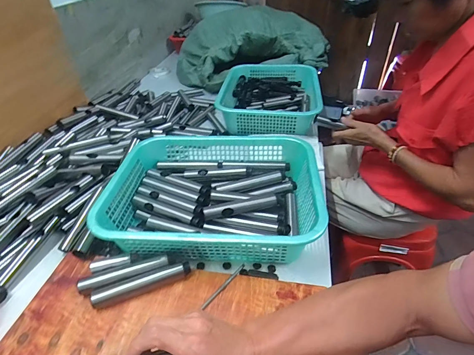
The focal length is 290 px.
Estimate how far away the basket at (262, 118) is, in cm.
95.7
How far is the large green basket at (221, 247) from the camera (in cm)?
57.2
